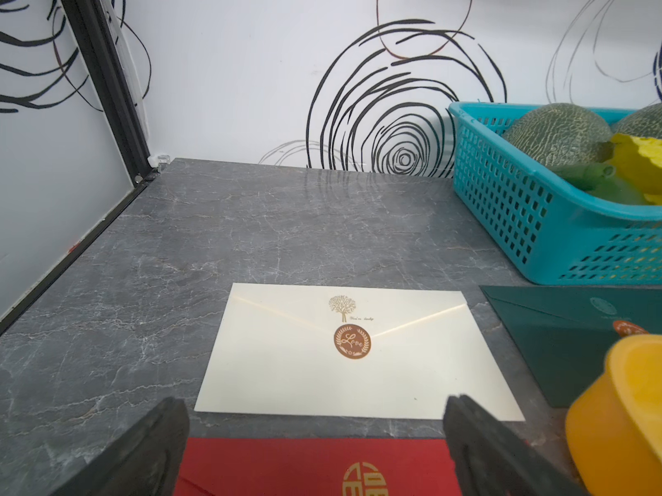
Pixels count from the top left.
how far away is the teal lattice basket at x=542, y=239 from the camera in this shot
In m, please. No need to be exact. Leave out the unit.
0.27
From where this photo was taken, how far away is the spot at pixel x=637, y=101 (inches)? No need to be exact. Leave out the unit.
17
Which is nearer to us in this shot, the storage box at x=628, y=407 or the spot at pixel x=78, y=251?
storage box at x=628, y=407
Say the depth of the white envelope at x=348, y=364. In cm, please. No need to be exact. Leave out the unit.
21
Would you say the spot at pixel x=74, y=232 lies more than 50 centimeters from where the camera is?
No
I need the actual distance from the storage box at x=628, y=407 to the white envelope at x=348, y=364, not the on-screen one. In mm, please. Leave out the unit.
148
